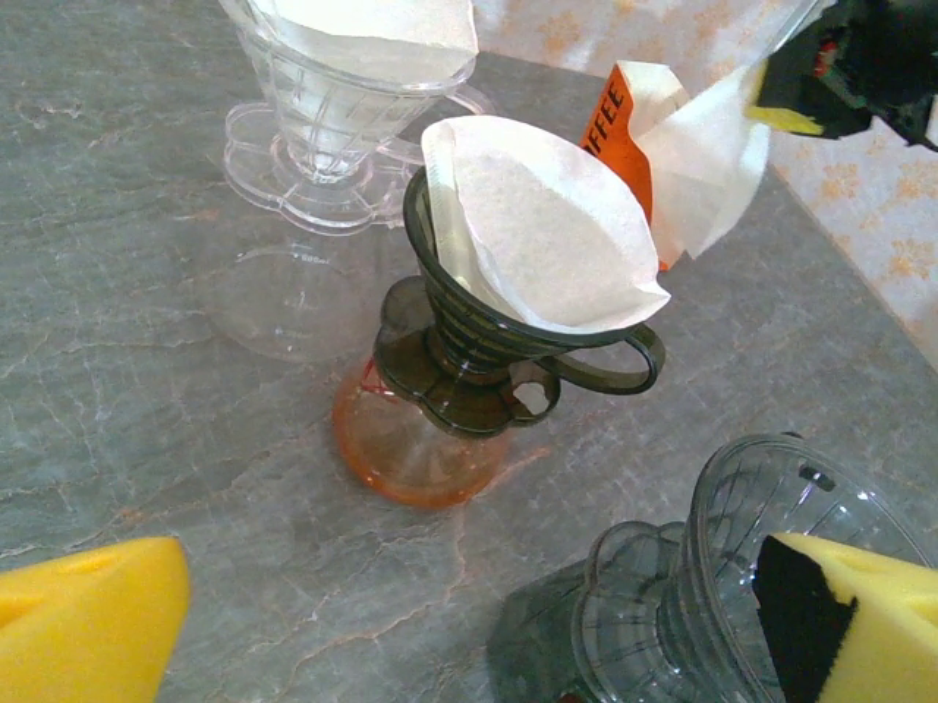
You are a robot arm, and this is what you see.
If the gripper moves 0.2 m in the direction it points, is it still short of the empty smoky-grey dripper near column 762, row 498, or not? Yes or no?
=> no
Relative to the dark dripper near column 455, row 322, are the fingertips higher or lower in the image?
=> lower
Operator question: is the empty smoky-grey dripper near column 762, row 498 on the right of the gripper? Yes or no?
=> yes
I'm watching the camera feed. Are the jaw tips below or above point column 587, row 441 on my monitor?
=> below
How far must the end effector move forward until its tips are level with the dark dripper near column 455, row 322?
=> 13.3 cm
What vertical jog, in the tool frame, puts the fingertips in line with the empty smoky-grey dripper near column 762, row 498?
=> 6.2 cm down
